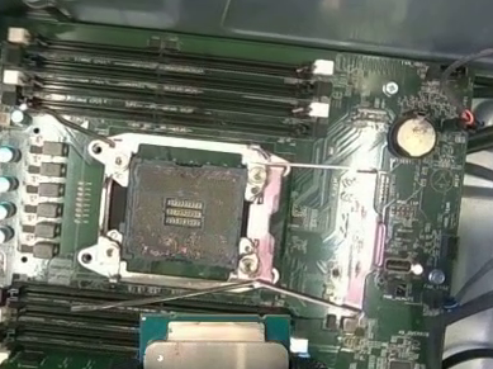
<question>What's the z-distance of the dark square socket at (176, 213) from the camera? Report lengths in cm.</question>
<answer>~25.8 cm</answer>
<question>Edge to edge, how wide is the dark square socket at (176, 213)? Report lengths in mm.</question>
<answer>~59 mm</answer>
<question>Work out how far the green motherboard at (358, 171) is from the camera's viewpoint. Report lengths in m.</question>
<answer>~0.262 m</answer>
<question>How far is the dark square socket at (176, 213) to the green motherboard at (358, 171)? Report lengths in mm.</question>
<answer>~97 mm</answer>
